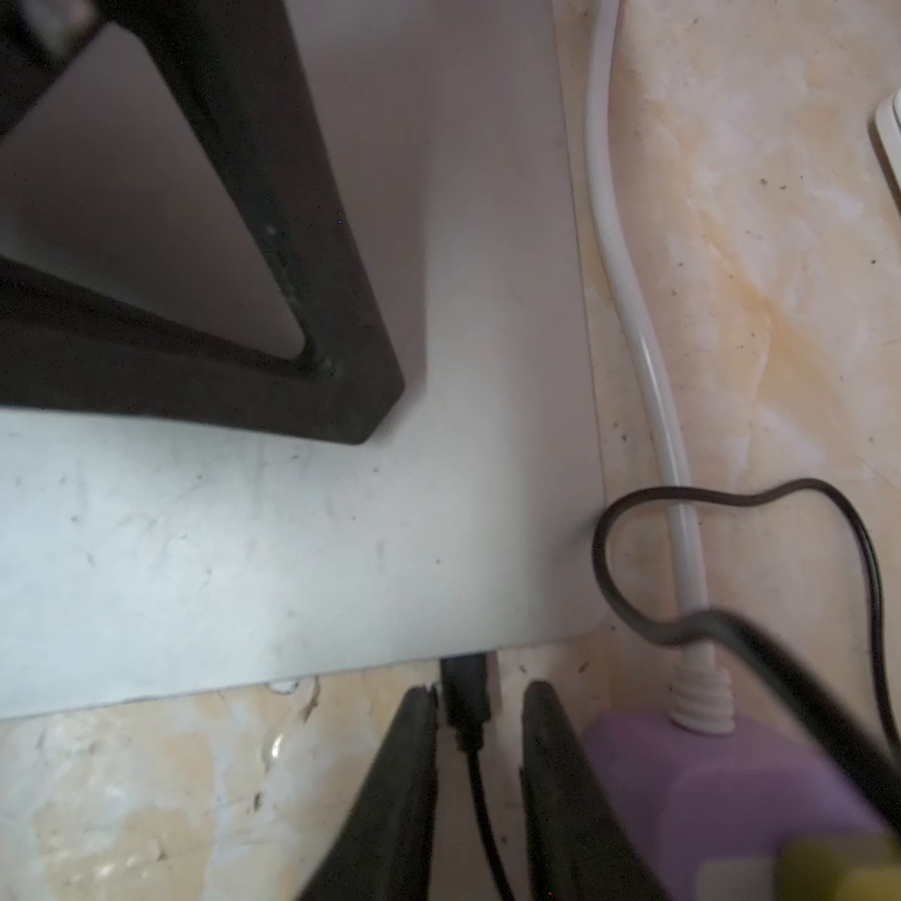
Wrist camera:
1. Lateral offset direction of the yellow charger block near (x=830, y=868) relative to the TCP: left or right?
Right
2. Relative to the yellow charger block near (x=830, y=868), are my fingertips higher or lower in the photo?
Higher
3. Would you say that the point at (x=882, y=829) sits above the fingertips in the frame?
No
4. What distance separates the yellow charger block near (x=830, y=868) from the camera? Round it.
3 in
